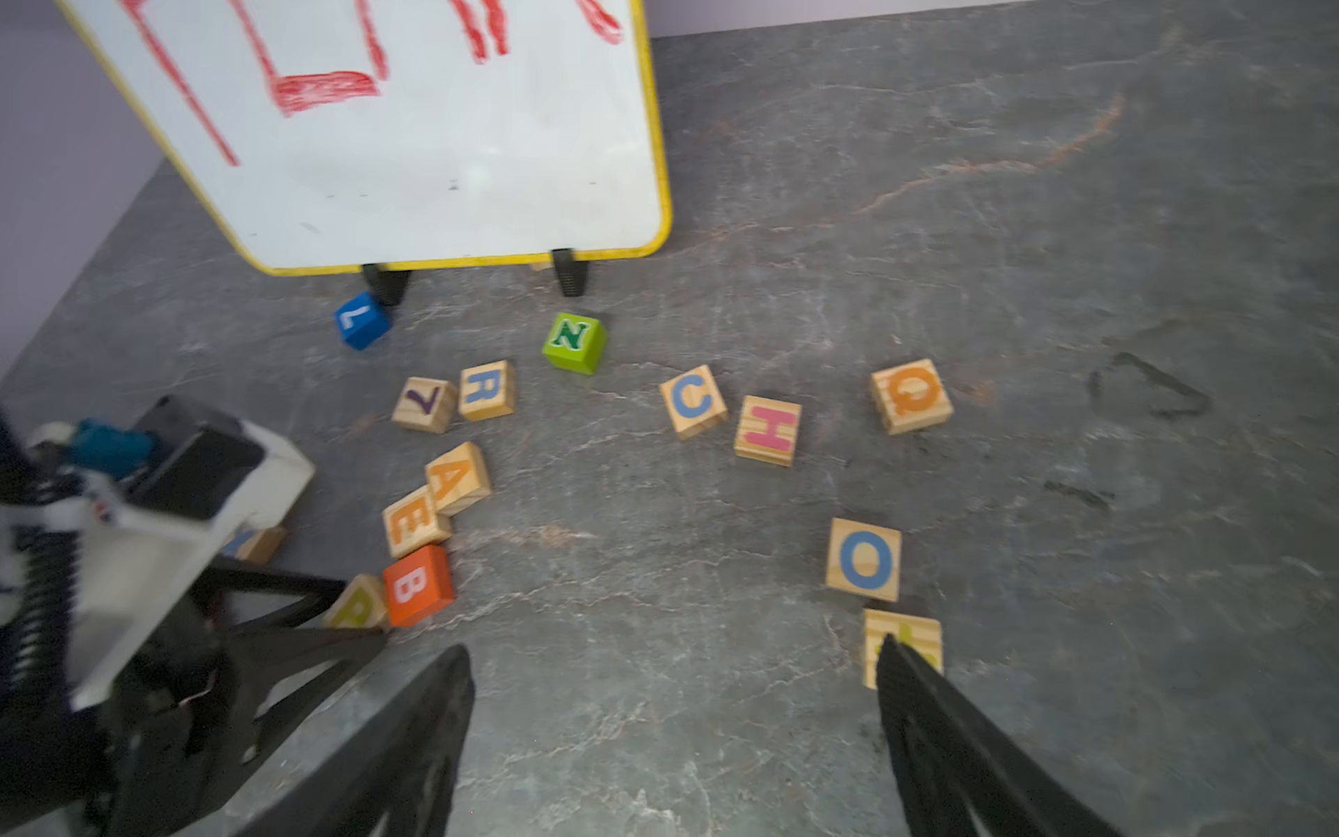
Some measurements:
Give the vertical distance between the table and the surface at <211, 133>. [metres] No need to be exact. 0.11 m
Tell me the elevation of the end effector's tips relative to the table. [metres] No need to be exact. 0.14 m
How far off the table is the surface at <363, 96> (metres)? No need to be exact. 0.11 m
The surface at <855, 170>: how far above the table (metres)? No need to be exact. 0.00 m
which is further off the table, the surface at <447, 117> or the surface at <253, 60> the surface at <253, 60>
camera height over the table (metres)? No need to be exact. 0.25 m
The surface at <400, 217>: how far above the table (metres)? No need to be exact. 0.05 m
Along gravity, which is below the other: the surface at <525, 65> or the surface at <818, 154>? the surface at <818, 154>
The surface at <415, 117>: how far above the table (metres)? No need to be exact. 0.10 m
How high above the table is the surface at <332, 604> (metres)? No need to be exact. 0.02 m
